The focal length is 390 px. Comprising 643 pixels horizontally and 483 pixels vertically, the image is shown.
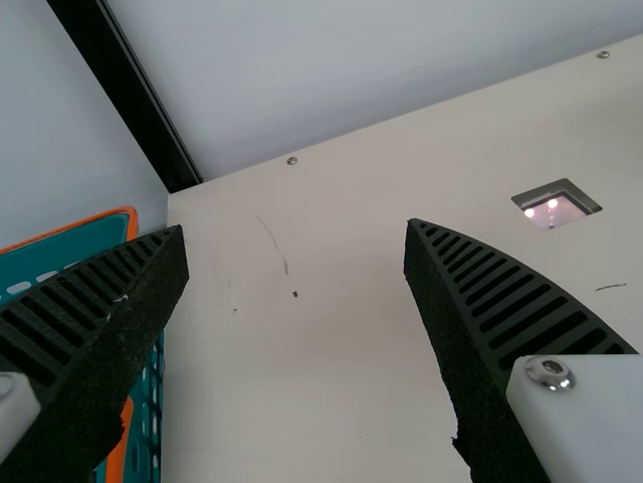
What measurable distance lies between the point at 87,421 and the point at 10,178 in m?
0.565

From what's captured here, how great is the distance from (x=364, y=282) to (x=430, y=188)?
138mm

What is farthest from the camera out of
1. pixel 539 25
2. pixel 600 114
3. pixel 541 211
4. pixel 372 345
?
pixel 539 25

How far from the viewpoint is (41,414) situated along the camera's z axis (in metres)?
0.066

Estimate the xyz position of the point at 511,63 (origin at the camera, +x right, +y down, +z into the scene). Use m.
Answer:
(0.279, -0.251, 0.570)

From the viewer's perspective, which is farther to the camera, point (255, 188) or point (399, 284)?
point (255, 188)

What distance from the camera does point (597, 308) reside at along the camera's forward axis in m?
0.305

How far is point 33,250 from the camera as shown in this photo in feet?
1.435

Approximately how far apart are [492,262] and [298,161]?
424mm

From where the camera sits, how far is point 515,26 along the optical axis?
53.5cm

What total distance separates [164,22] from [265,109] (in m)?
0.153

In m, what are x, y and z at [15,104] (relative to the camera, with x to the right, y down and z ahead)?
(-0.353, -0.151, 0.448)

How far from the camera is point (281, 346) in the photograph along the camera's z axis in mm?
336

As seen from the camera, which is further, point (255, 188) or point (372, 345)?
point (255, 188)

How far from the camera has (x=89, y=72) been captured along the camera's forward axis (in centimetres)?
44.3

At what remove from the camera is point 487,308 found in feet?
0.298

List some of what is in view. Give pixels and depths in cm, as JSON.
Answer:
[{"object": "teal basket", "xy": [91, 239], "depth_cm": 44.5}]

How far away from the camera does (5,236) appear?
552mm
